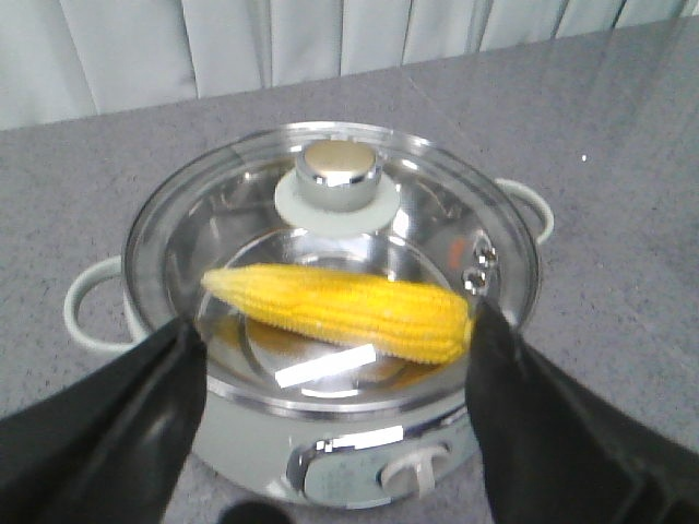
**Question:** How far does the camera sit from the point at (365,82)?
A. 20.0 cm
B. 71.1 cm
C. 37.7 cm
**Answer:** B

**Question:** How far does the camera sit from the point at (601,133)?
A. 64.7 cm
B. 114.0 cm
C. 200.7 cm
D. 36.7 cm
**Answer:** A

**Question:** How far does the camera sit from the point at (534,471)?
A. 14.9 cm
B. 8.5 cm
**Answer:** B

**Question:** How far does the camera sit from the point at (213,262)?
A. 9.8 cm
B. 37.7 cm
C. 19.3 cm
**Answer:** B

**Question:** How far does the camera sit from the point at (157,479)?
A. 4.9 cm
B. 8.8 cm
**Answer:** B

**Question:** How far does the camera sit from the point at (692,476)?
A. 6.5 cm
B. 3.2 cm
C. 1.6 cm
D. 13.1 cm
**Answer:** A

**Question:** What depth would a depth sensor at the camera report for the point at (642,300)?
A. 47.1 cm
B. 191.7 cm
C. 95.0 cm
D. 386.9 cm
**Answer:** A

